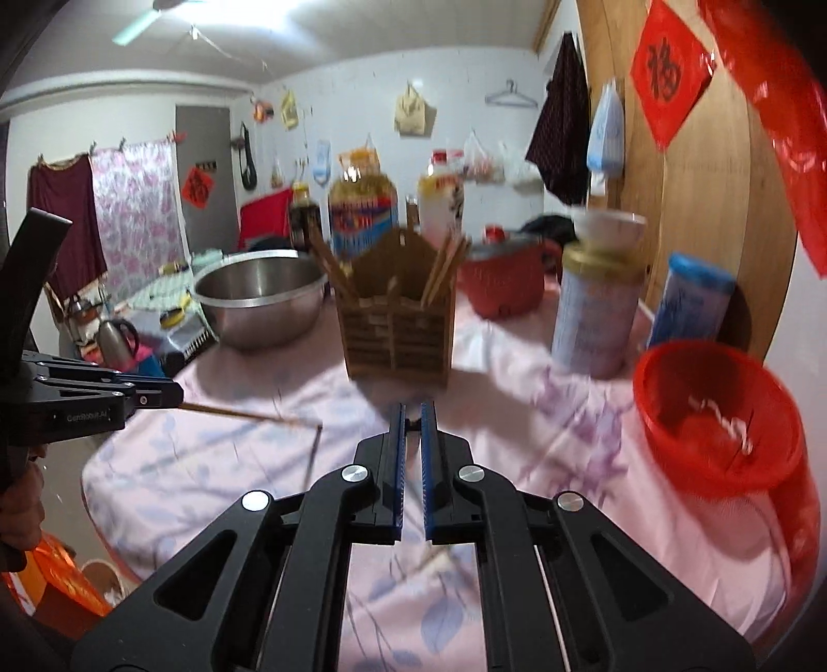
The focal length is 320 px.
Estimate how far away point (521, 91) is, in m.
1.907
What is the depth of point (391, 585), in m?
0.188
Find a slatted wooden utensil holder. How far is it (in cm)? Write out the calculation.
Pixel: (397, 337)
Endpoints: (390, 376), (400, 228)
Span in pixels = √((400 - 390)² + (376 - 228)²) = 148 px
Physical span ≈ 19.6 cm
Distance from the camera = focal length × physical span / span in pixels = 320 × 19.6 / 148 = 42.4 cm
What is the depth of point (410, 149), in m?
2.362
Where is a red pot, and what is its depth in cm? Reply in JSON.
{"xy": [504, 271], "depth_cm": 51.7}
